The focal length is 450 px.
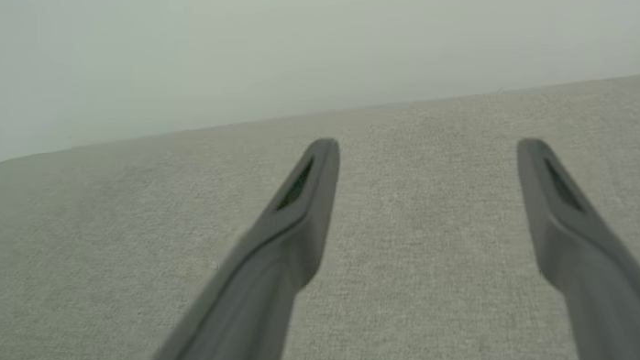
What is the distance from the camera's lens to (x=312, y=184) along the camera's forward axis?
94mm

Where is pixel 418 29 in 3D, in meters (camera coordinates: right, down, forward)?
(0.133, -0.208, 0.591)

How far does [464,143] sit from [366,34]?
31.2 centimetres

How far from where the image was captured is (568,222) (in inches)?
2.95

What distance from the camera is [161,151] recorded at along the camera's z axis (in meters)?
0.550

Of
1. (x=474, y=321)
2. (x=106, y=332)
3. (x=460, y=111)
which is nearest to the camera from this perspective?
(x=474, y=321)

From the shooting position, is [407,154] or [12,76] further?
[12,76]

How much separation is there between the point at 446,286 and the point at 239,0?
0.530m

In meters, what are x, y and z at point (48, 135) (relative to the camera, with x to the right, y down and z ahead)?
(-0.485, -0.086, 0.921)

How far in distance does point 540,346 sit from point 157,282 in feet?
0.842

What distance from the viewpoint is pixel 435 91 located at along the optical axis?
63.8 cm

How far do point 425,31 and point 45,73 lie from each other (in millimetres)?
641

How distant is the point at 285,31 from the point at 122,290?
1.386 feet

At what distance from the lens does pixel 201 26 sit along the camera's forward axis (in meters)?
0.686

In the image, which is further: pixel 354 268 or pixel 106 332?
pixel 106 332

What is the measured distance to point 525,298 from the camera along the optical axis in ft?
0.775

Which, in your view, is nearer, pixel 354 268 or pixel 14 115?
pixel 354 268

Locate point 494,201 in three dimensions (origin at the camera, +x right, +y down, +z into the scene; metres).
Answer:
(0.121, 0.016, 0.299)

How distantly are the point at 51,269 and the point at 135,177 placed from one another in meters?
0.125

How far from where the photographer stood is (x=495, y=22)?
1.813ft

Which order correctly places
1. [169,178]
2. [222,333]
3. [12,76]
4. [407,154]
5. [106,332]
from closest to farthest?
[222,333] → [106,332] → [407,154] → [169,178] → [12,76]

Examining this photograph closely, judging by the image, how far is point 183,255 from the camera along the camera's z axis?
36.4 centimetres

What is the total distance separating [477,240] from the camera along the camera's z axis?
27.8 cm
